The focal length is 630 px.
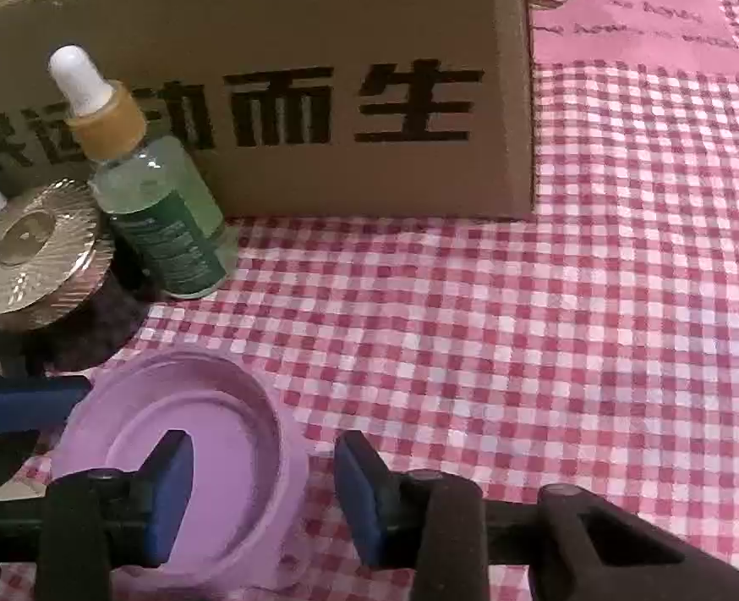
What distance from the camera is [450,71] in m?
0.16

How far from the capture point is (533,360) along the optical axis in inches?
7.30

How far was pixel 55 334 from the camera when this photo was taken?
19.6cm

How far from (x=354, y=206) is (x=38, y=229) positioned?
0.11 m

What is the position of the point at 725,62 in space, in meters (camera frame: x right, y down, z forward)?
(0.163, -0.103, 0.236)

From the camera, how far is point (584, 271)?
0.20 meters

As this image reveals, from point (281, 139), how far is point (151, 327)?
8.2cm

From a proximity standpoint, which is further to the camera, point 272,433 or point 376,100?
point 376,100

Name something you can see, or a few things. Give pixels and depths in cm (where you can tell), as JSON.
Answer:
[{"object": "red-checked tablecloth", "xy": [632, 306], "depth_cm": 18.7}, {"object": "cardboard box", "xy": [252, 60], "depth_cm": 16.4}, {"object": "gold-lidded jar", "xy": [36, 253], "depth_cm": 18.6}, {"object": "green dropper bottle", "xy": [160, 202], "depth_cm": 18.1}, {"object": "purple plastic lid", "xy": [201, 448]}]

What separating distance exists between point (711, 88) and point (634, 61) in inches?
1.43

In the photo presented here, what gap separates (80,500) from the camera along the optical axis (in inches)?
3.21

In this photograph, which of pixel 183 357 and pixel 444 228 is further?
pixel 444 228

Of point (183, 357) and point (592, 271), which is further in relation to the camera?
point (592, 271)

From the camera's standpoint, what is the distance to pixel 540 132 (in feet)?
0.76

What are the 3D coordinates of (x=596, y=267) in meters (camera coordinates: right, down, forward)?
(0.074, -0.011, 0.196)

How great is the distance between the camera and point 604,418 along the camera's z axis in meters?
0.17

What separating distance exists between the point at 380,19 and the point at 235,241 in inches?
4.09

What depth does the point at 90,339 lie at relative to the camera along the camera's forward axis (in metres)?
0.20
